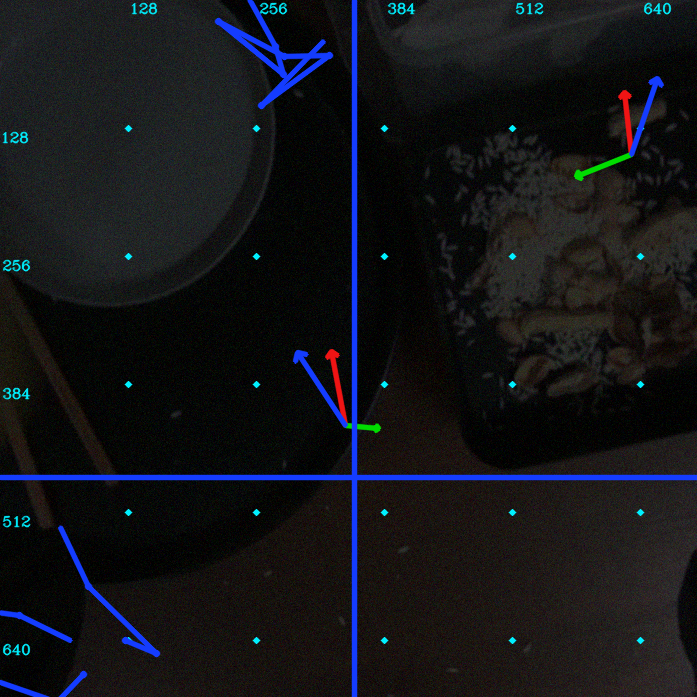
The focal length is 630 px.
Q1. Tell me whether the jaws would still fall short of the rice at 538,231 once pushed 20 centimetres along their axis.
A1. yes

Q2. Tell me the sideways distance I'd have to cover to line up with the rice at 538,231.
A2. 8.7 centimetres right

